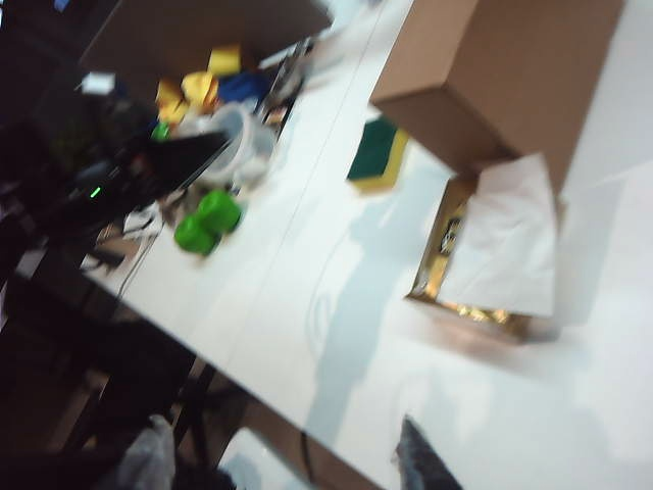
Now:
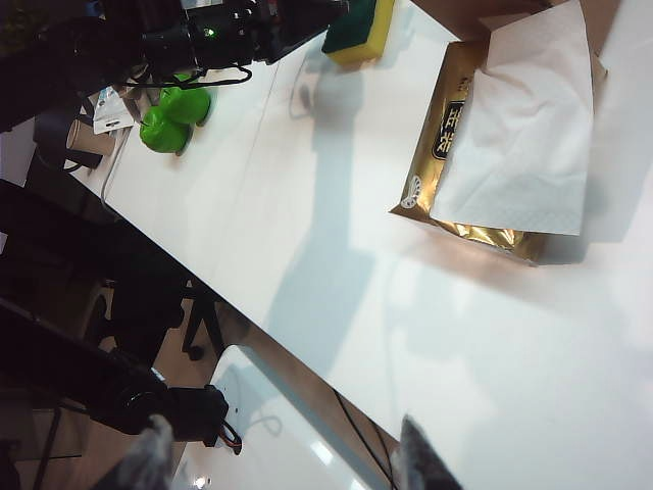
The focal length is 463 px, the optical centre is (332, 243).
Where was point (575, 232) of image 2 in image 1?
[550, 312]
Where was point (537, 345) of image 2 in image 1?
[525, 410]
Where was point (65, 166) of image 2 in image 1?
[81, 267]
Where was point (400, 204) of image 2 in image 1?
[411, 292]
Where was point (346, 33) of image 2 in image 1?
[366, 167]
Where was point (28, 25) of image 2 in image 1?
[78, 141]
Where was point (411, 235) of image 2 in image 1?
[418, 322]
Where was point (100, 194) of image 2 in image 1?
[116, 292]
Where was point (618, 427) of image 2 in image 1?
[592, 473]
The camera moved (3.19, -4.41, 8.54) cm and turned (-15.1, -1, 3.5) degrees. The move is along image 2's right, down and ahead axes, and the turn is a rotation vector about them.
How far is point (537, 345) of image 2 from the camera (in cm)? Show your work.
In image 1: (525, 410)
Lens distortion: small
Without the rotation = (525, 410) rotated by (15.1, 1, -3.5) degrees = (530, 271)
Disparity in y = 271 − 345 = -74 px
Pixels from centre = 271 − 243 = 28 px
Depth = (focal length × move down − pixels from centre × move ahead) / disparity = (463 × (-4.41) − 28 × 8.54) / (-74) = (-2041.83 − 239.12) / (-74) = -2280.95 / (-74) = 30.8 cm
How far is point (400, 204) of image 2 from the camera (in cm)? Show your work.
In image 1: (411, 292)
Lens distortion: small
Without the rotation = (411, 292) rotated by (15.1, 1, -3.5) degrees = (419, 164)
Disparity in y = 164 − 204 = -40 px
Pixels from centre = 164 − 243 = -79 px
Depth = (focal length × move down − pixels from centre × move ahead) / disparity = (463 × (-4.41) − (-79) × 8.54) / (-40) = (-2041.83 − (-674.66)) / (-40) = -1367.17 / (-40) = 34.2 cm
